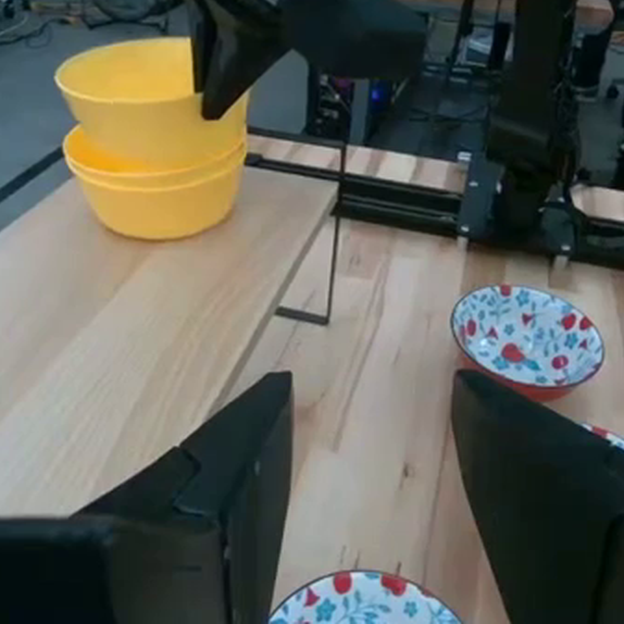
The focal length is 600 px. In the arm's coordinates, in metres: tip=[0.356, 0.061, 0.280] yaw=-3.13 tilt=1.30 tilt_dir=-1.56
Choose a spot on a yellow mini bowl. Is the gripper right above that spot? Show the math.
Yellow mini bowl: at (91, 163)
Where the gripper would land: below the picture
Gap right in the picture ≈ -0.153 m
Gap up in the picture ≈ 0.267 m
Picture right, in the arm's axes = (cos(yaw), sin(yaw)) = (cos(-3.13), sin(-3.13)) = (-1.000, -0.012)
Picture up, in the arm's axes = (-sin(yaw), cos(yaw)) = (0.012, -1.000)
Move = gap right × picture right + gap up × picture up = -0.153 × (-1.000, -0.012) + 0.267 × (0.012, -1.000) = (0.156, -0.265) m
New position = tip + move = (0.356, 0.061) + (0.156, -0.265) = (0.512, -0.204) m
Distance to move = √(0.156² + (-0.265)²) = 0.308 m
Lined up (within 0.02 m)? 0.308 ≥ 0.02, so no
